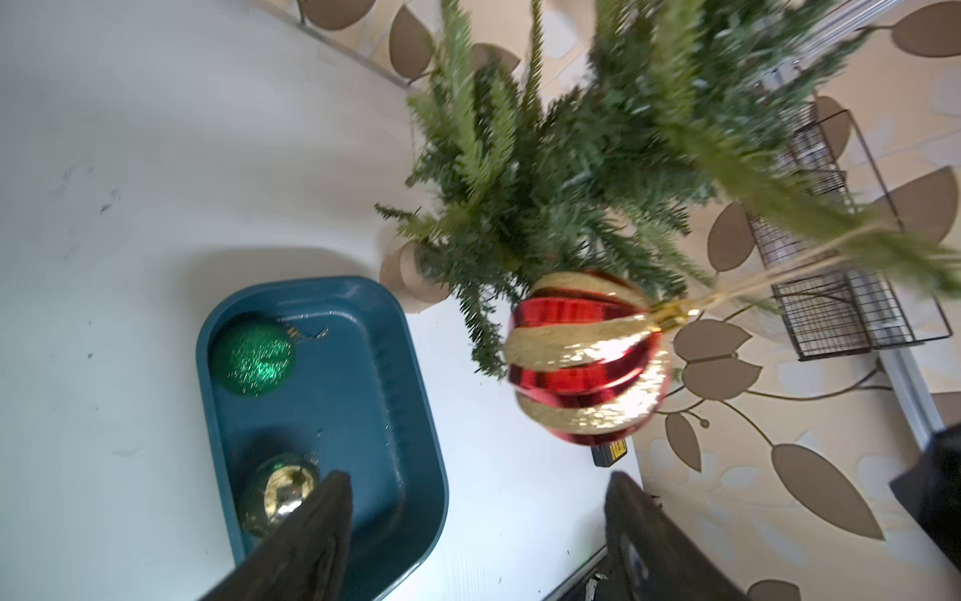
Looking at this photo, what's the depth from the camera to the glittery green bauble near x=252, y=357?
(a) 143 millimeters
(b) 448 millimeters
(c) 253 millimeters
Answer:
(c) 253 millimeters
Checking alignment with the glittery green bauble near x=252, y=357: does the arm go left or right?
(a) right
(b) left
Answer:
(b) left
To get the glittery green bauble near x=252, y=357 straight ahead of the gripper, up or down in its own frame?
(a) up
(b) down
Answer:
(b) down
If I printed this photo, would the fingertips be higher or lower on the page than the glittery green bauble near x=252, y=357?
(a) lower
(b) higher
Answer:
(a) lower
